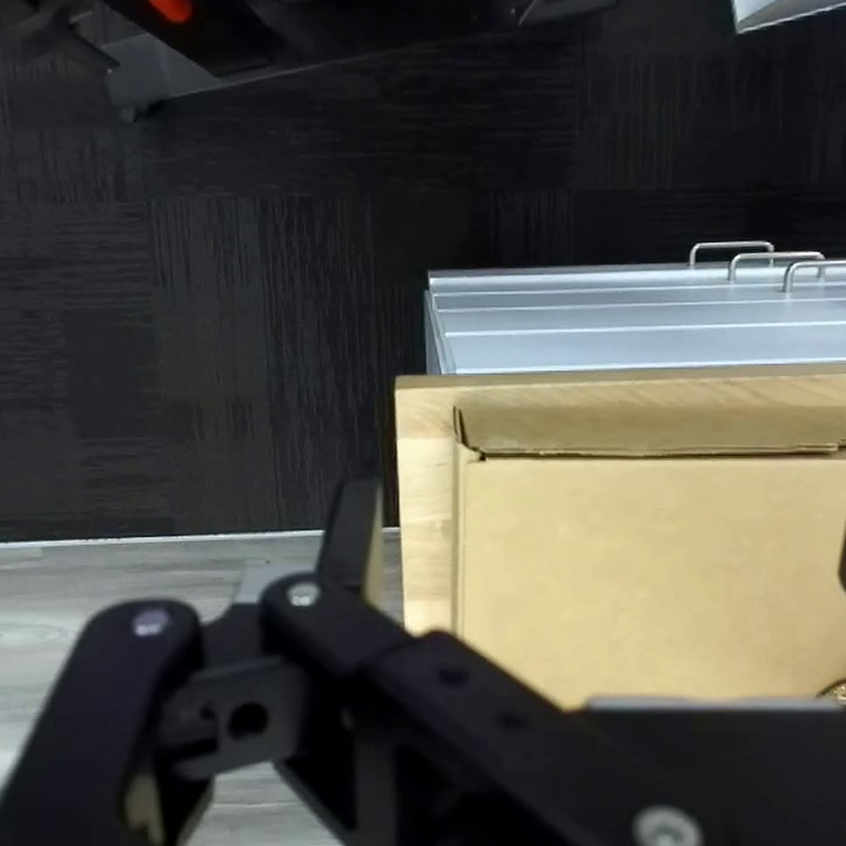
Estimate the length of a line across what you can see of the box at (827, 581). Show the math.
Real span ≈ 12.1 cm
Opposite edges: (827, 408), (827, 683)
Span in the image = 683 − 408 = 275 px
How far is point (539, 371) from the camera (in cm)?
43.1
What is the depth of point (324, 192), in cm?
120.6
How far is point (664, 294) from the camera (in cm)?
83.7
